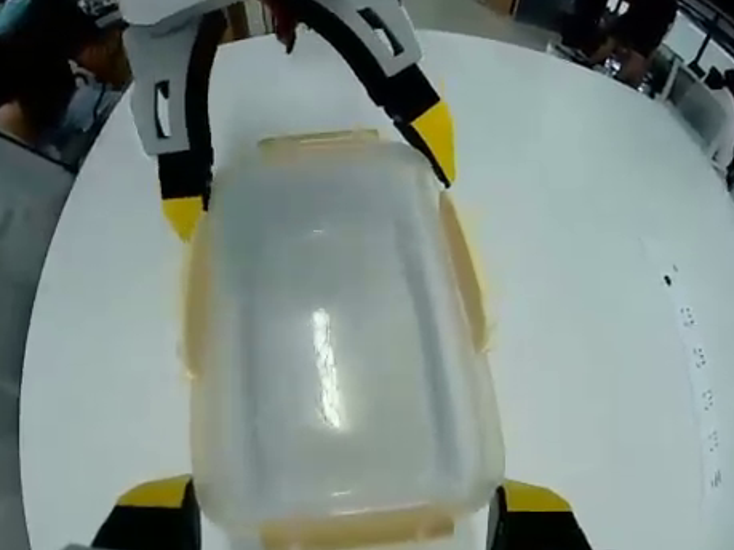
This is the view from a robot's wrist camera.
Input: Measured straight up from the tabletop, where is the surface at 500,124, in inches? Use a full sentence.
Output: Relative to the tabletop, the height of the surface at 500,124 is 0.0 in.
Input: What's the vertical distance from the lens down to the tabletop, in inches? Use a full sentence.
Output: The camera is 7.2 in above the tabletop.
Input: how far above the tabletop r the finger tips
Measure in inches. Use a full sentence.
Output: To bring its tips level with the tabletop, the hand must descend 1.7 in.
